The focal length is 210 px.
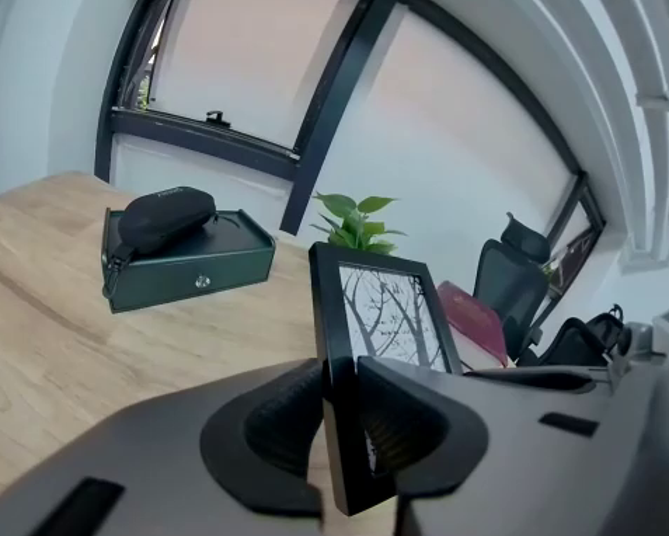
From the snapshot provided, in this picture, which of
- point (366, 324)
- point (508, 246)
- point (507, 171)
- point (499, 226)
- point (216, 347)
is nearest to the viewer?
point (366, 324)

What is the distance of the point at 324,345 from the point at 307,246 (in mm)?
472

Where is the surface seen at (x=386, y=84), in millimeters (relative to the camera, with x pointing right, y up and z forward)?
(201, 723, 658)

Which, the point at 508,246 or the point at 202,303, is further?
the point at 508,246

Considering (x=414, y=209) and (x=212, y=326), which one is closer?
(x=212, y=326)

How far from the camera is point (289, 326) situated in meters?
0.31

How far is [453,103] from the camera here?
0.70m

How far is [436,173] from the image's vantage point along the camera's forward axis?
2.837 feet

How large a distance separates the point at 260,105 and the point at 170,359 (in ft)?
3.02

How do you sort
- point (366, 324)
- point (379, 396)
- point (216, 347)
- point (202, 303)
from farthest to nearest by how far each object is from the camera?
point (202, 303)
point (216, 347)
point (366, 324)
point (379, 396)

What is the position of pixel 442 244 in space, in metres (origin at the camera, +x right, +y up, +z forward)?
(0.590, 0.125, 1.071)

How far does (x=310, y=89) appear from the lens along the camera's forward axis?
68.0cm

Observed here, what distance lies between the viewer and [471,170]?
875 millimetres

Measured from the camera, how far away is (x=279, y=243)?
0.52 meters

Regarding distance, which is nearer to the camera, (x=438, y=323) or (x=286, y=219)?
(x=438, y=323)

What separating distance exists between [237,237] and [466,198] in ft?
3.57

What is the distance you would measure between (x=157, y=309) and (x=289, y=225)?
642 mm

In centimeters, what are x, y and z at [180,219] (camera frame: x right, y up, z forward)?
(-19.7, 6.1, 23.3)

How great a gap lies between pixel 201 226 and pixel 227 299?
0.411 feet

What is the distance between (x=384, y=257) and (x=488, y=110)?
1.17 metres

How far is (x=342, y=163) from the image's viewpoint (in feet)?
2.63

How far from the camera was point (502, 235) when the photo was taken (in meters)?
0.77

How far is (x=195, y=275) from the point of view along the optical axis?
257mm
